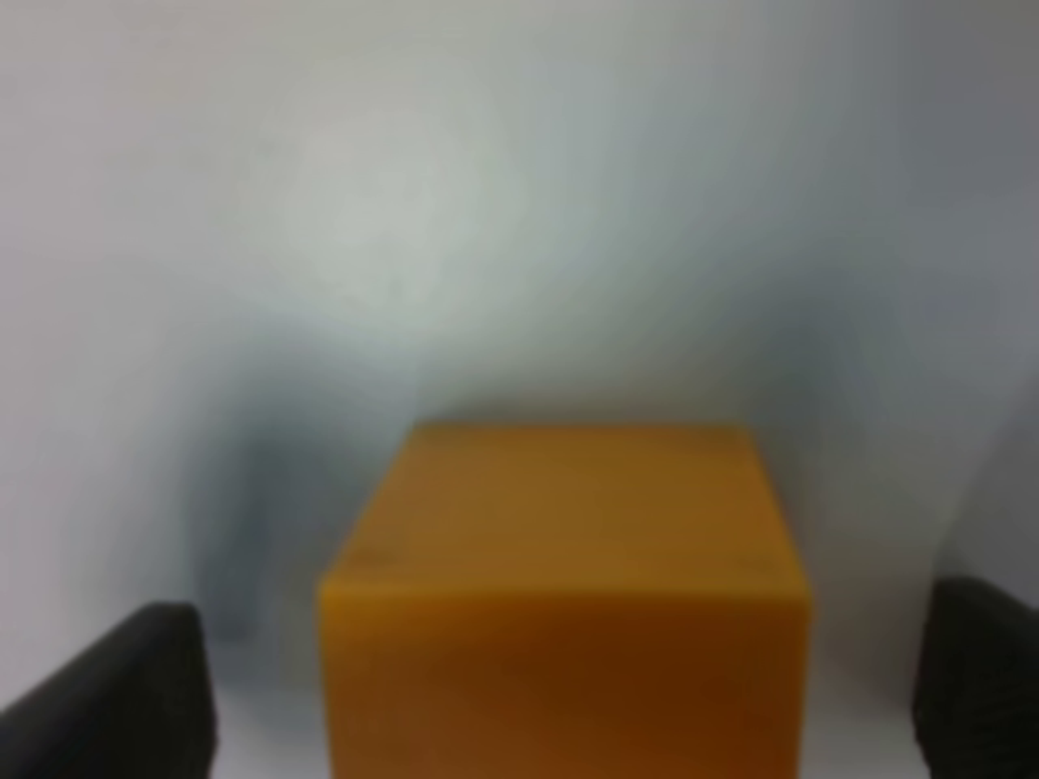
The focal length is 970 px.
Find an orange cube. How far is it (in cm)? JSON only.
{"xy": [569, 570], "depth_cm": 8.5}
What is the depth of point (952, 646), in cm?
11.1
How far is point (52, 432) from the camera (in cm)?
12.6
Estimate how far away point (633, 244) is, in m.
0.11
